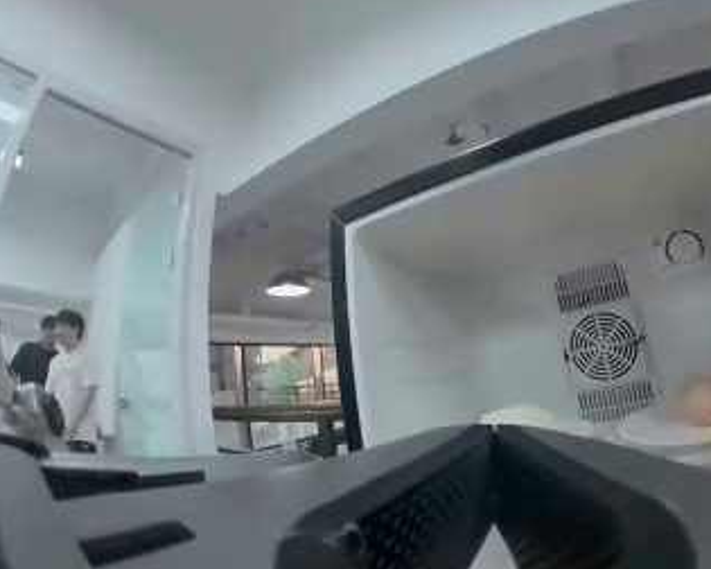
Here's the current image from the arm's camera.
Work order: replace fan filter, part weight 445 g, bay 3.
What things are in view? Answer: An open white compartment with a vent, a round orange item, a hanging lamp, a glass door, two people and dark gripper jaws.
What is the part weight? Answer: 445 g
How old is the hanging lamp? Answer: I can't tell the lamp's age from a photo.
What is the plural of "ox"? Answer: Oxen
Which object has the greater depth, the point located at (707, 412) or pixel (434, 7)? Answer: Pixel (434, 7)
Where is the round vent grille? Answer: On the compartment's back wall
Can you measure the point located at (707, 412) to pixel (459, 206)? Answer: Roughly 27 cm
